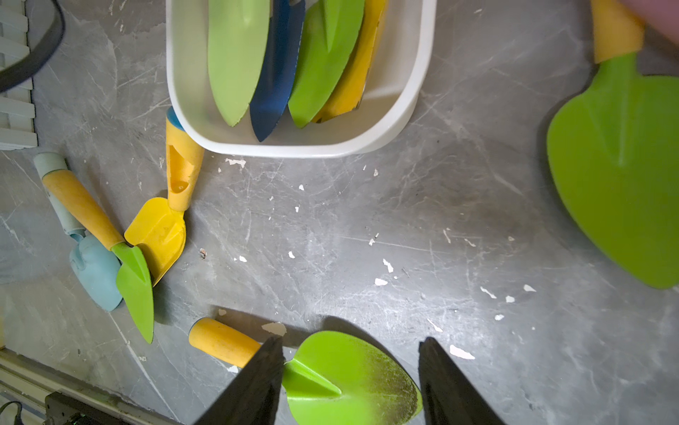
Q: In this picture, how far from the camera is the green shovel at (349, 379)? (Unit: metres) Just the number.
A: 0.178
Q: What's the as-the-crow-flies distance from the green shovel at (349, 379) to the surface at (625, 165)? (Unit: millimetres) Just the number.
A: 211
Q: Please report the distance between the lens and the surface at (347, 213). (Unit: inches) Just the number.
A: 7.5
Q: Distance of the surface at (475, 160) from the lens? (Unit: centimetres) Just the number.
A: 15.8
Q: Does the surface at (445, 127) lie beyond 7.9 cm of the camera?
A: yes
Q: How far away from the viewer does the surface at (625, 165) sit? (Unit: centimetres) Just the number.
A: 13.2
